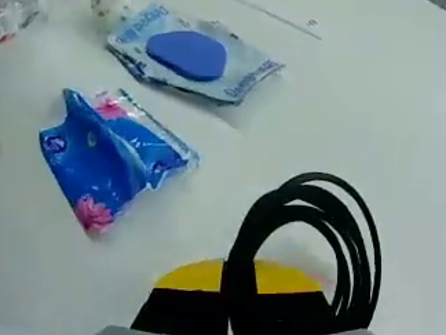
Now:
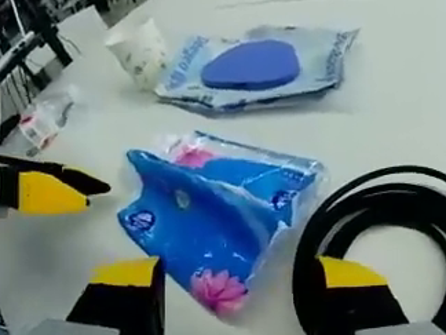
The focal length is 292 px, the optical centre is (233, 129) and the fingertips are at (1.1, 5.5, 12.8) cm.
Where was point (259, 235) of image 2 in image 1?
[133, 187]
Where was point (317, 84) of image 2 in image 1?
[222, 95]
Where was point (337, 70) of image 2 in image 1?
[243, 92]
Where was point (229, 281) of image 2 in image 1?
[103, 211]
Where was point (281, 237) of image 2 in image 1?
[144, 193]
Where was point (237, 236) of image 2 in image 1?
[119, 182]
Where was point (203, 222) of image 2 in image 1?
[99, 163]
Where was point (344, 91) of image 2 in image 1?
[242, 109]
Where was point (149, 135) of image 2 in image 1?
[86, 76]
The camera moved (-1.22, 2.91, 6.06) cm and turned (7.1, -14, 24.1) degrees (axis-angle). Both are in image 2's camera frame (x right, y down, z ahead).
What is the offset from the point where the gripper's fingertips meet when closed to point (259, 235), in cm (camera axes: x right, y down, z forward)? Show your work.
Match in image 1: (133, 187)
Lens distortion: too large to triangulate
Depth by eye ≈ 15.1 cm
Right of the camera ≈ 1.4 cm
Down from the camera ≈ 5.8 cm
From the fingertips = (right, down, depth) - fingertips = (1.4, 5.8, 15.1) - (1.1, 5.5, 12.8) = (0.3, 0.3, 2.3) cm
Between the fingers? no
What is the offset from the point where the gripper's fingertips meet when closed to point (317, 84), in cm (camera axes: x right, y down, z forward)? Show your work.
Match in image 1: (222, 95)
Lens distortion: small
With the camera's turn undone = (222, 95) rotated by (-7.1, 14, -24.1) degrees = (286, 123)
Parallax in y = 123 - 84 = 39 px
Pixels from centre = 123 - 129 = -6 px
Depth = (focal length · move down - pixels from centre · move ahead) / parallax = (292 · 2.91 - (-6) · 6.06) / 39 = (849.72 - (-36.36)) / 39 = 886.08 / 39 = 22.7 cm
Right of the camera ≈ 6.8 cm
Down from the camera ≈ -3.6 cm
From the fingertips = (right, down, depth) - fingertips = (6.8, -3.6, 22.7) - (1.1, 5.5, 12.8) = (5.7, -9.1, 9.9) cm
Between the fingers? no
